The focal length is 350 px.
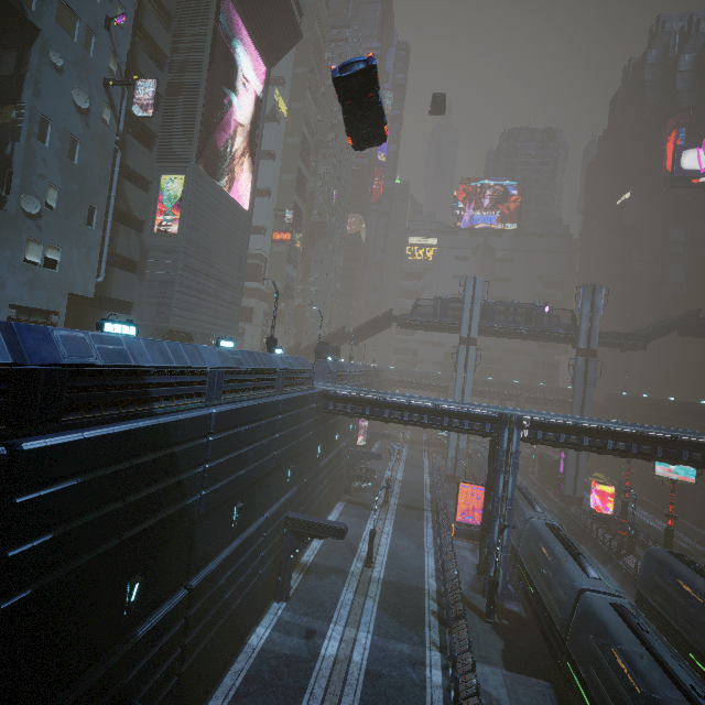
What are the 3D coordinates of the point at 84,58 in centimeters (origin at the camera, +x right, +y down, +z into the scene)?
(-1440, -1576, 1892)

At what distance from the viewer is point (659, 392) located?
70.3 m

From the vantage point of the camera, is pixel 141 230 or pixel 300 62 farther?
pixel 300 62

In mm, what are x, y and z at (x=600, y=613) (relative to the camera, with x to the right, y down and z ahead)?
(11319, 11871, 16062)

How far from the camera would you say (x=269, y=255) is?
5769cm

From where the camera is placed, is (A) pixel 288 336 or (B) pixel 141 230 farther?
(A) pixel 288 336

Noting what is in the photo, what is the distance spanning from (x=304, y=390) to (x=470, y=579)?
17707 mm

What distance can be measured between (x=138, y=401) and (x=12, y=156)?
1649cm

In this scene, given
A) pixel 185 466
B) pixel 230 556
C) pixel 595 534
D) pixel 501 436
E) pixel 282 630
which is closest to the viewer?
pixel 185 466

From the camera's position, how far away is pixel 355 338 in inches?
1998

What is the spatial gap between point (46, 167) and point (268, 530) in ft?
70.6

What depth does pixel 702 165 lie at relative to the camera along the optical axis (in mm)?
52344

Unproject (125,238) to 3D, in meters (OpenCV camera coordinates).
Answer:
(-15.70, -7.87, 24.33)

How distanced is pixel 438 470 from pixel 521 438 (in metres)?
26.3

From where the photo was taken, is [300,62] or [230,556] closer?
[230,556]

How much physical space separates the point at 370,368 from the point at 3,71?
1711 inches

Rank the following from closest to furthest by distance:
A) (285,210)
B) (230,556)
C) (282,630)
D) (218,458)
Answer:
(218,458) → (230,556) → (282,630) → (285,210)

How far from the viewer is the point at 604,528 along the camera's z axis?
36688 mm

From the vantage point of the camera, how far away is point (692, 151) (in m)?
52.7

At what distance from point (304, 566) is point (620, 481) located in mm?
46116

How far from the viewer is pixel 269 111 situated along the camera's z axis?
55938mm

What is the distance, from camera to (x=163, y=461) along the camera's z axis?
32.6 feet

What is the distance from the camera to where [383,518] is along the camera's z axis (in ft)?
108
